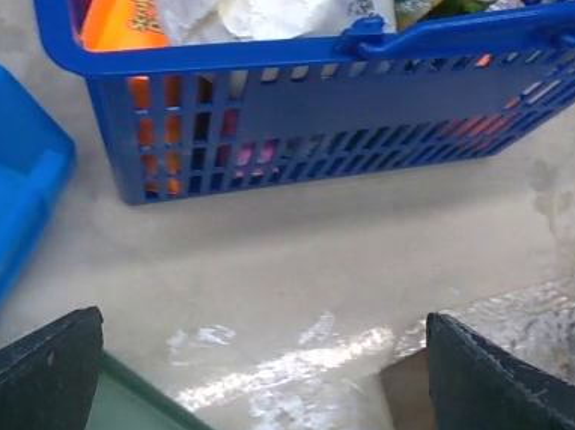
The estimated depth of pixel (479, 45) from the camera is 30 centimeters.
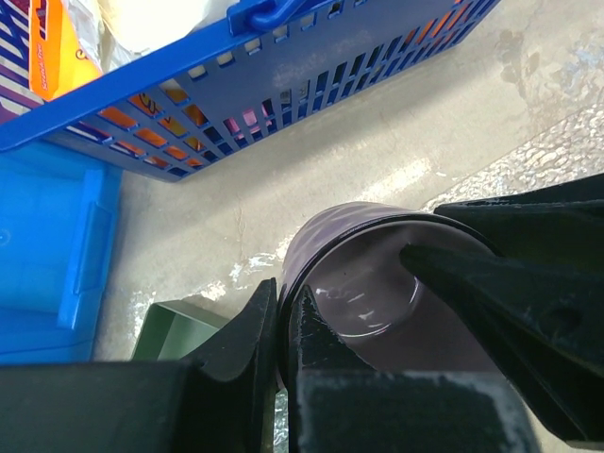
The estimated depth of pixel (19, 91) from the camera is 19 centimeters.
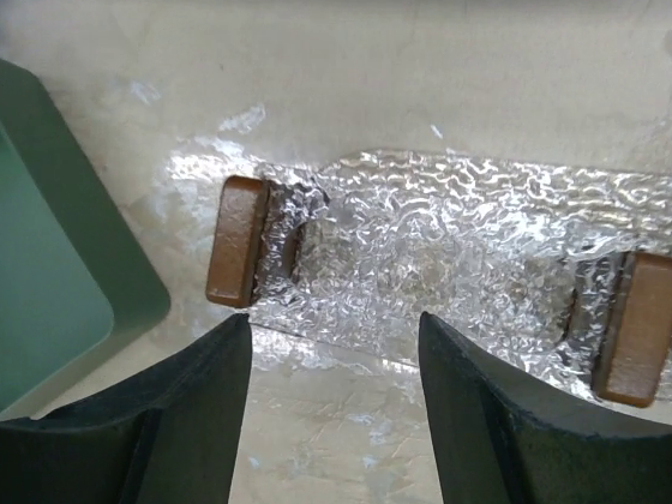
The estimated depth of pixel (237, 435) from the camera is 13 centimeters.
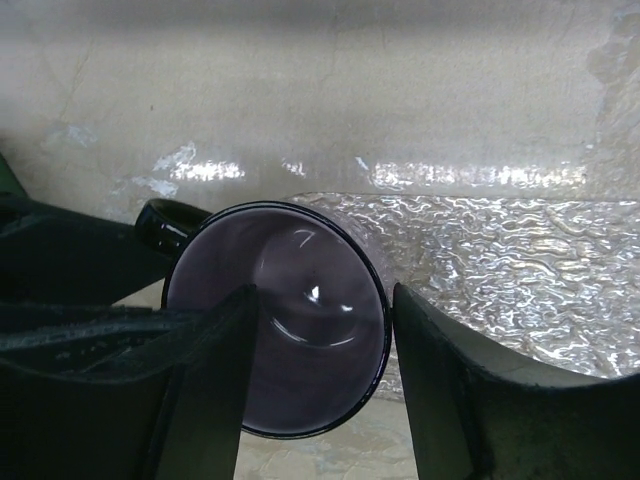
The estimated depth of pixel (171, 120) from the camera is 25 centimeters.
